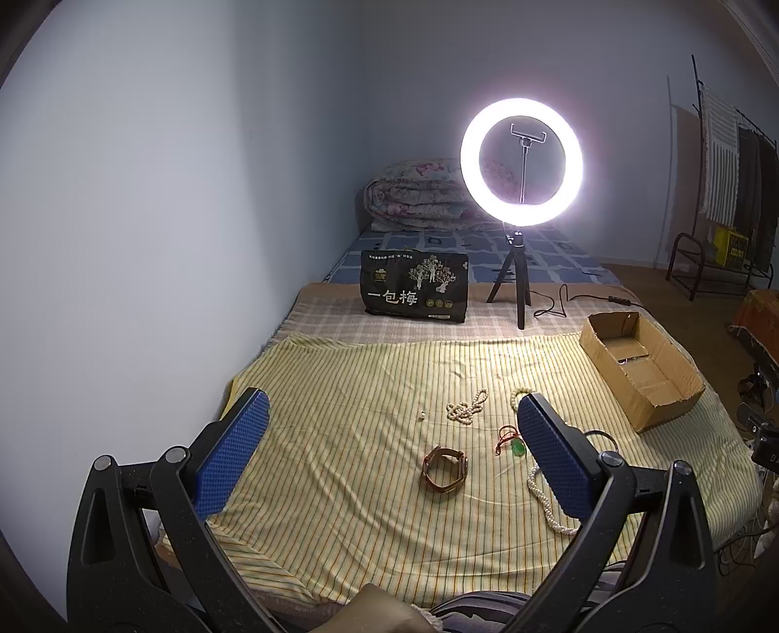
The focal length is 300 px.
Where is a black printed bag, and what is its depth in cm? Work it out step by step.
Pixel: (412, 284)
Edge pixels: (360, 282), (467, 288)
Span in the image = √((467 − 360)² + (288 − 282)²) = 107 px
True span ≈ 23.6 cm
Distance = focal length × true span ÷ span in the image = 300 × 23.6 ÷ 107 = 66.2 cm
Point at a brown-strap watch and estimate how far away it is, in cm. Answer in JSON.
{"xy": [439, 451], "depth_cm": 35.2}
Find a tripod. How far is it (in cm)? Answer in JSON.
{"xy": [517, 258], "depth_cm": 59.6}
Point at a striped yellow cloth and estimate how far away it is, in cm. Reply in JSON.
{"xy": [331, 508], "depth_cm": 29.9}
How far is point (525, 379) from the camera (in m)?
0.470
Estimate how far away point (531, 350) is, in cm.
53.0
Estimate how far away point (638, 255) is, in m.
1.669
